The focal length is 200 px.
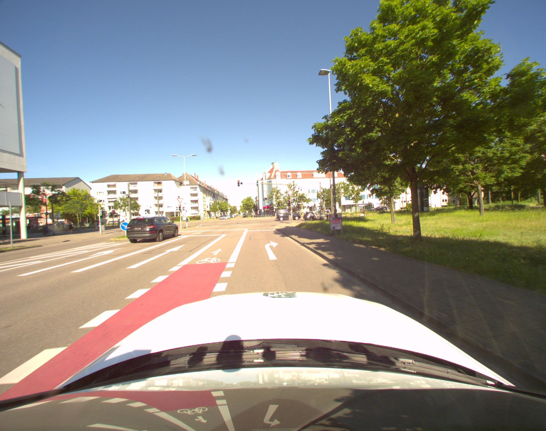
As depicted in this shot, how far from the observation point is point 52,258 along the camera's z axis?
28.1 feet

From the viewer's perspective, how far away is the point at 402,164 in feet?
22.9

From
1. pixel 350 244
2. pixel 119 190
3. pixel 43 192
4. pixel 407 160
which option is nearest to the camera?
pixel 407 160

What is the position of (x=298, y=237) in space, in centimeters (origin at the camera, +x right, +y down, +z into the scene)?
(121, 132, 1163)

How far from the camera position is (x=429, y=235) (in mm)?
9309

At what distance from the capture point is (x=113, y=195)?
7045 centimetres

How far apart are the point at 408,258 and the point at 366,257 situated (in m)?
1.03

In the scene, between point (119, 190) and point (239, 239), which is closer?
point (239, 239)

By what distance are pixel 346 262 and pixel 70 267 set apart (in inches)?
352

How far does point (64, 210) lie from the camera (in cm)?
6154

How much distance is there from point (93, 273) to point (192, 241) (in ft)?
21.6

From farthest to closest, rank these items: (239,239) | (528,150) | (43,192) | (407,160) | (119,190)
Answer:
(119,190) → (43,192) → (528,150) → (239,239) → (407,160)

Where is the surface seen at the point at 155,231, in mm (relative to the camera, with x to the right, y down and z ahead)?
(-7546, 1034, 12744)

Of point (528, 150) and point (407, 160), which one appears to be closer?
point (407, 160)

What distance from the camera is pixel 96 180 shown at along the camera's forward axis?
71.4m

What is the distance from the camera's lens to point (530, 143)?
64.9ft

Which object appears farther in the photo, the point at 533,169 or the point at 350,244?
the point at 533,169

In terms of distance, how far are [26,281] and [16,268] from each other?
284 cm

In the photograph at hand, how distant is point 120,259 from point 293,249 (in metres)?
6.75

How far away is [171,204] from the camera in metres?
73.3

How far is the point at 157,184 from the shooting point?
73885 mm

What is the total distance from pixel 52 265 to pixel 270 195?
199 ft

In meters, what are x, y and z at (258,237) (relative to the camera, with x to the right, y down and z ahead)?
(-1.22, 1.54, 13.74)
